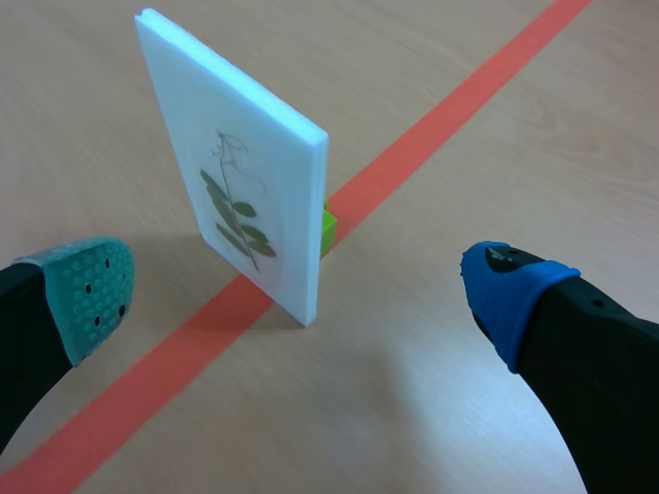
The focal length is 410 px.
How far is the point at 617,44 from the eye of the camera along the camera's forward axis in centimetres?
29.4

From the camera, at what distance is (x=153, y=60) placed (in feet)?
0.334

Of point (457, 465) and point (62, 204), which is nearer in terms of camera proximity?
point (457, 465)

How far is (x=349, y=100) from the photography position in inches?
9.60

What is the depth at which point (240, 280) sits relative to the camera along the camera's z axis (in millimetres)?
177

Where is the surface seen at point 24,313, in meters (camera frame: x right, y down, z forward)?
(-0.064, 0.014, 0.081)

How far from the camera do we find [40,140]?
0.698 ft

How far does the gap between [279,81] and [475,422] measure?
21.3 cm

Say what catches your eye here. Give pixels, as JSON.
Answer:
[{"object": "green holder", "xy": [327, 228]}]

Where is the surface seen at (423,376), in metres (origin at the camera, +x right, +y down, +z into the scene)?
(0.035, 0.052, 0.160)

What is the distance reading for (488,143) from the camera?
0.231m

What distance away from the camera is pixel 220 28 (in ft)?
0.903

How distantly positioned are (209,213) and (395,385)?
3.88 inches

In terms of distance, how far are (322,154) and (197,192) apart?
7.7 cm

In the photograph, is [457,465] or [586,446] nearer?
[586,446]

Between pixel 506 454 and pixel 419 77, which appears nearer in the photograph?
pixel 506 454

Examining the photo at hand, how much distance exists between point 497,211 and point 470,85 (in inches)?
3.94

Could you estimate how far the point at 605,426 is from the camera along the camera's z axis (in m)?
0.068
